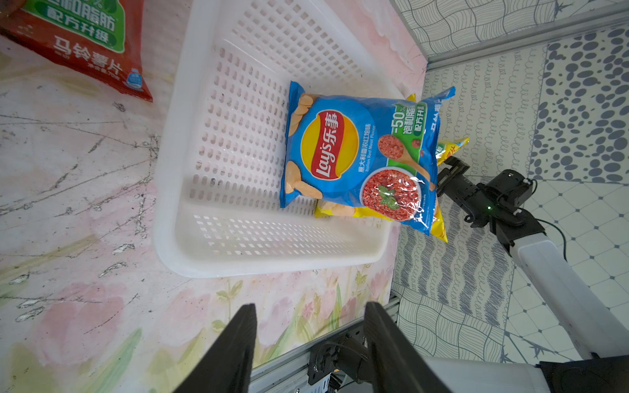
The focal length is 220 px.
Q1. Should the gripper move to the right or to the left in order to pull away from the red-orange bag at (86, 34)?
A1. Right

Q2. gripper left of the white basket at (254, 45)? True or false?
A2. False

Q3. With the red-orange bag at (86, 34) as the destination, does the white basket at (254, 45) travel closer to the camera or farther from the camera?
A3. Closer

